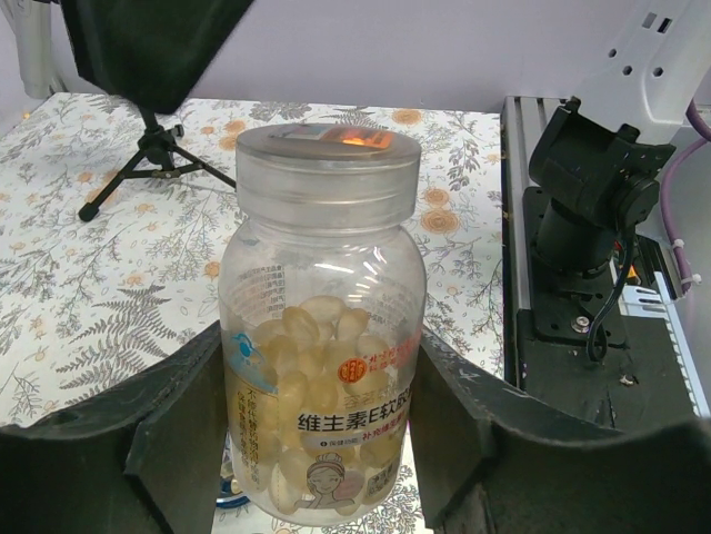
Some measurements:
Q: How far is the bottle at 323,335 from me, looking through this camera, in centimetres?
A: 9.8 centimetres
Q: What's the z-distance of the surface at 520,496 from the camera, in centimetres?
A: 6.1 centimetres
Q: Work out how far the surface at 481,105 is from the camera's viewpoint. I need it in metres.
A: 0.704 metres
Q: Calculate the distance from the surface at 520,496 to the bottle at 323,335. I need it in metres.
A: 0.048 metres
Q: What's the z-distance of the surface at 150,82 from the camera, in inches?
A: 3.1 inches
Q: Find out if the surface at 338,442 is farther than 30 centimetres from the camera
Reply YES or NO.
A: NO
